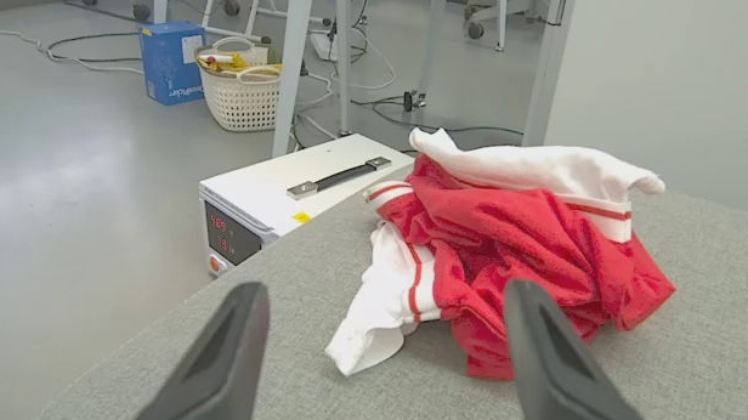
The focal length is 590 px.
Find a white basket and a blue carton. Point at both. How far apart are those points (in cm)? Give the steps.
White basket: pixel (242, 96), depth ~ 143.4 cm
Blue carton: pixel (171, 63), depth ~ 158.7 cm
Gap across the image ~ 25.7 cm
Depth gap = 158.7 - 143.4 = 15.3 cm
Straight-line distance = sqrt(gap across the image**2 + depth gap**2) = sqrt(25.7**2 + 15.3**2) = 29.9 cm
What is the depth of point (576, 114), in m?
0.767
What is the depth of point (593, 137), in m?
0.767
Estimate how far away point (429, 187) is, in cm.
35.9
